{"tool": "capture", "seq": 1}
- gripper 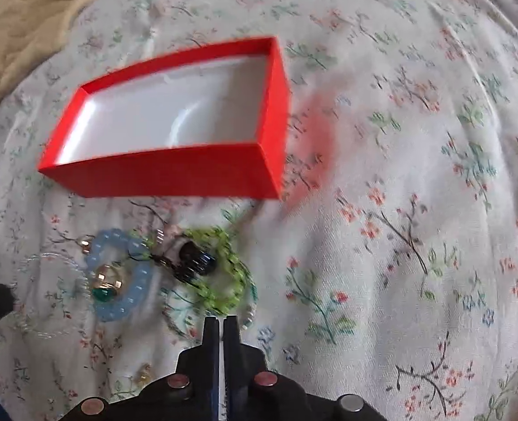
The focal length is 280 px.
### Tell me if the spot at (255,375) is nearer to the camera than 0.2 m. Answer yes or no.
Yes

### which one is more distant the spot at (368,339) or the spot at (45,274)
The spot at (45,274)

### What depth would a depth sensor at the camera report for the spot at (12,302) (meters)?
~0.120 m

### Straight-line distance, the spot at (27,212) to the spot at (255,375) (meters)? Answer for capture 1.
~0.315 m

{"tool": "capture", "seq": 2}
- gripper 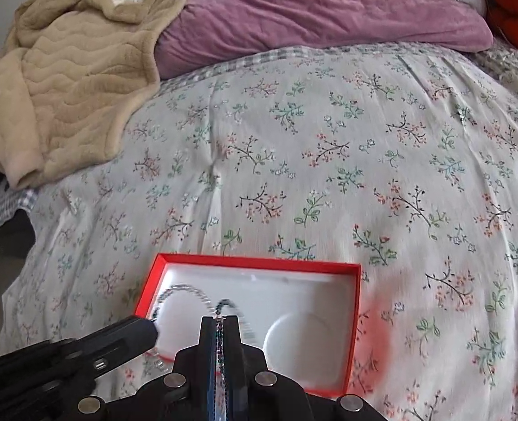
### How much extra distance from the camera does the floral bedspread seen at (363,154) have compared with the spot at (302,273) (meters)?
~0.106 m

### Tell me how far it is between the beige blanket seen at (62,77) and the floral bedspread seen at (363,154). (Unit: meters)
~0.779 m

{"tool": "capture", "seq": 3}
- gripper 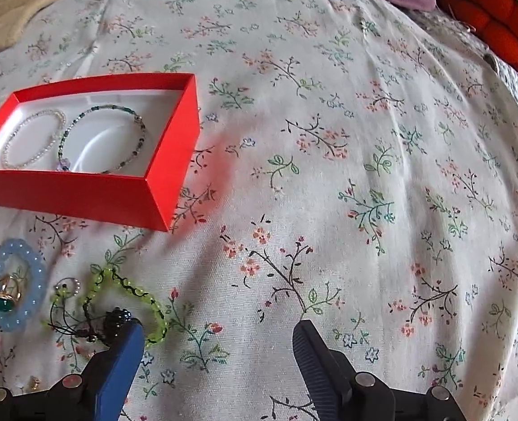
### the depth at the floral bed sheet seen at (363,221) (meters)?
~0.185 m

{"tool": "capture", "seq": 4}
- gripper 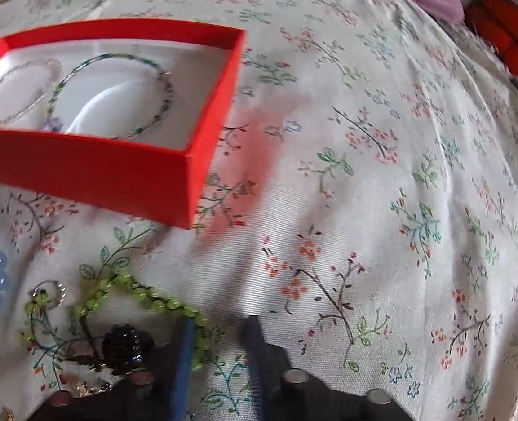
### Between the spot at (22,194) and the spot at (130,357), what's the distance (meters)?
~0.113 m

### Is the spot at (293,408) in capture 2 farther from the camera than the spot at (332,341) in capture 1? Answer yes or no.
No

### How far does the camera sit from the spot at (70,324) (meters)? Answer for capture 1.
~0.172 m

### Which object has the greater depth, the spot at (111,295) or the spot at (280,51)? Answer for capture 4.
The spot at (280,51)

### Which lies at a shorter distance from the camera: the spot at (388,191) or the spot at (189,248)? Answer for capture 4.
The spot at (189,248)

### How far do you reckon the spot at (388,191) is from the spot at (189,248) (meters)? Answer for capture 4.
~0.124 m

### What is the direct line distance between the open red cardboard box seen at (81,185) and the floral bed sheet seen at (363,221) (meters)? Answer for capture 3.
~0.181 m

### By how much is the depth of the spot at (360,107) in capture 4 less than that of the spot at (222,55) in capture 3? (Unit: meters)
0.068 m

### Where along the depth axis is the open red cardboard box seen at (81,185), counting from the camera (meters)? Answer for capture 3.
~0.129 m

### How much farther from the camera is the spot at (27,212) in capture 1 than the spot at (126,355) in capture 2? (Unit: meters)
0.119 m

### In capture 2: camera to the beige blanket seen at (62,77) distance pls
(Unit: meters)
~0.573 m

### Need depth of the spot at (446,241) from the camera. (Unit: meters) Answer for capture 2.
~0.228 m

